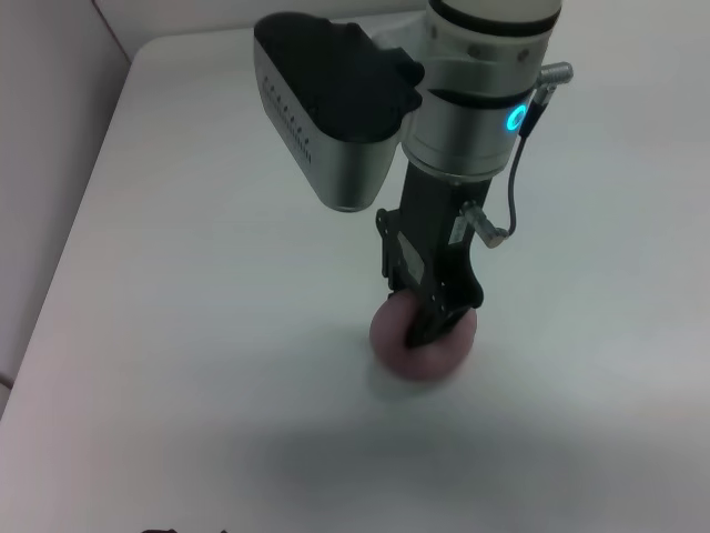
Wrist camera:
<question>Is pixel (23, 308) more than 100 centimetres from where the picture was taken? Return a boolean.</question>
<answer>false</answer>
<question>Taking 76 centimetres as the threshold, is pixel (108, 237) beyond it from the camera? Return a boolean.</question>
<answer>false</answer>
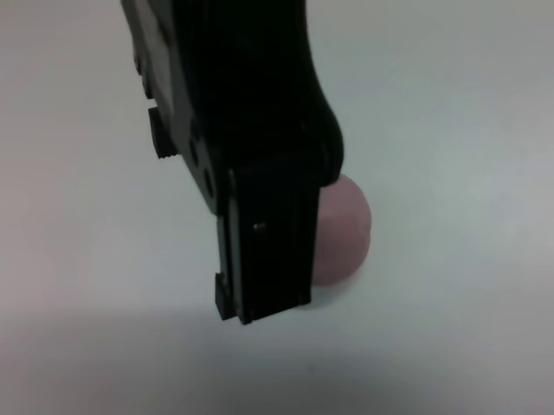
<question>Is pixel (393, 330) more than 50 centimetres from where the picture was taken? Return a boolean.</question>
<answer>false</answer>
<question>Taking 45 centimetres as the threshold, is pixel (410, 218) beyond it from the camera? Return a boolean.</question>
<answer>false</answer>
